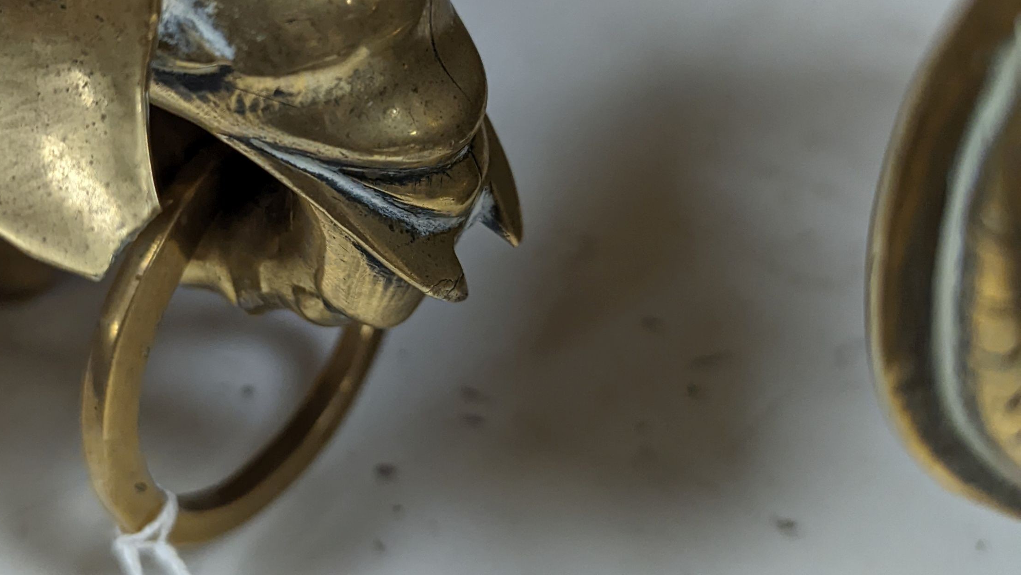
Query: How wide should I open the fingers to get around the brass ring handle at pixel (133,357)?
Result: 1.4 in
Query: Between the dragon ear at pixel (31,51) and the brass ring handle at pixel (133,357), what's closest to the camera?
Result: the dragon ear
